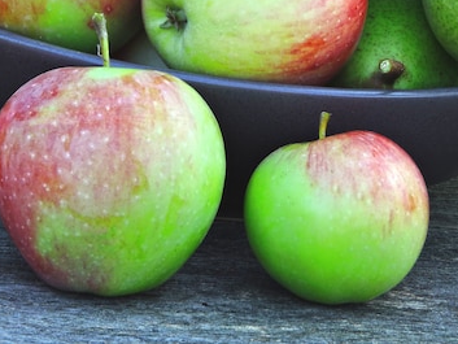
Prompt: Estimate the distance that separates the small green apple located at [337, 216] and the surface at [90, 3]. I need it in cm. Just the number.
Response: 13.1

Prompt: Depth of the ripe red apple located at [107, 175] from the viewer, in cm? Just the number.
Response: 56.9

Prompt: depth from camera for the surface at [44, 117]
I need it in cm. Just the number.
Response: 57.9

